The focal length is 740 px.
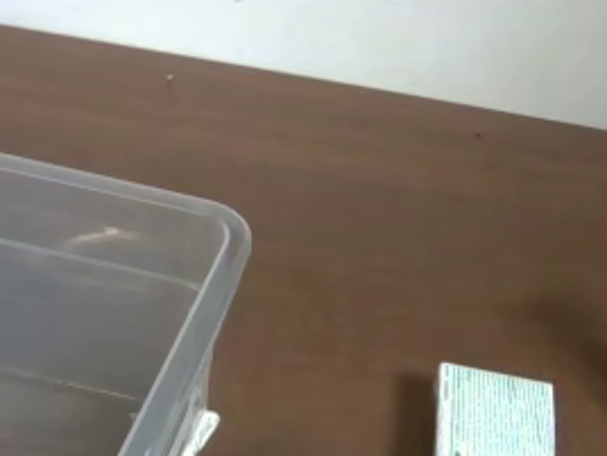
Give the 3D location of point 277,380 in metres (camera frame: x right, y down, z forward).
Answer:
(-0.011, 0.068, 0.329)

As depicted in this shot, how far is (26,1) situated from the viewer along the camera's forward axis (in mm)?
597

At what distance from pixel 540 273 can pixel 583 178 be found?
0.480ft

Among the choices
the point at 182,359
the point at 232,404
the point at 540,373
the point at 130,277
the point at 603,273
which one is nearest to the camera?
the point at 182,359

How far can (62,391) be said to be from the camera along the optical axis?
31.0cm

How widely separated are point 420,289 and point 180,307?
0.537 ft

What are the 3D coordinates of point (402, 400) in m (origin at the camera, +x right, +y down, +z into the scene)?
(0.045, 0.078, 0.327)

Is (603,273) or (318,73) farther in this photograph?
(318,73)

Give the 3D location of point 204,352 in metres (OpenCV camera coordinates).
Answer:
(-0.026, 0.034, 0.206)

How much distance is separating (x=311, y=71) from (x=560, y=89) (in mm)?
208

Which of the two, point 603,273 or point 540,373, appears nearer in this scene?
point 540,373

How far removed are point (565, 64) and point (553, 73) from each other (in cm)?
1.2

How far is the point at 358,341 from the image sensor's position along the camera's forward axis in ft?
1.17

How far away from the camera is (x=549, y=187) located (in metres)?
0.51

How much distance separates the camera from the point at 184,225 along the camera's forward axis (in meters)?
0.26

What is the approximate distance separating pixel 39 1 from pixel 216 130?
192 millimetres

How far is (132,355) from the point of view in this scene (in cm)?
29.3

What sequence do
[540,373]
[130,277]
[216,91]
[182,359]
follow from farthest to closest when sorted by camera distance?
[216,91] → [540,373] → [130,277] → [182,359]

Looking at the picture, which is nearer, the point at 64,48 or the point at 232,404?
the point at 232,404

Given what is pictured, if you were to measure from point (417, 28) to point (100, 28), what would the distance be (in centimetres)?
24.6

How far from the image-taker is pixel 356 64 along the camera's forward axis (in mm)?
602

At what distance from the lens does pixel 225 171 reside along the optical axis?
0.47m

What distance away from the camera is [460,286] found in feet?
1.32
